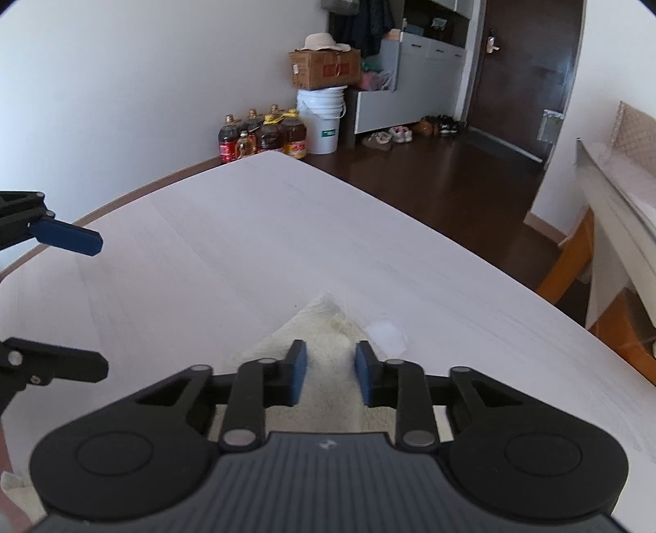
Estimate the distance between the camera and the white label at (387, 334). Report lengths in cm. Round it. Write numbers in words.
eighteen centimetres

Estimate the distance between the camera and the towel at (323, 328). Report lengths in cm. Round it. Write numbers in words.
seventeen centimetres

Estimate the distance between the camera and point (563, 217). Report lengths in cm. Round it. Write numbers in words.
one hundred thirty-one centimetres

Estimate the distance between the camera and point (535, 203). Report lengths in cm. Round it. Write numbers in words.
one hundred forty-three centimetres

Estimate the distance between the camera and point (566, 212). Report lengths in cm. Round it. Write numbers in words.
one hundred twenty-eight centimetres

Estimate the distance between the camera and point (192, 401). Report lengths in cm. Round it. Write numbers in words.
seven centimetres

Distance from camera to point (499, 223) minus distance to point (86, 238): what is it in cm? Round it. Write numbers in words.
one hundred thirty-three centimetres

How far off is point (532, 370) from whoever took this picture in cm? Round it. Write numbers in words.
sixteen centimetres

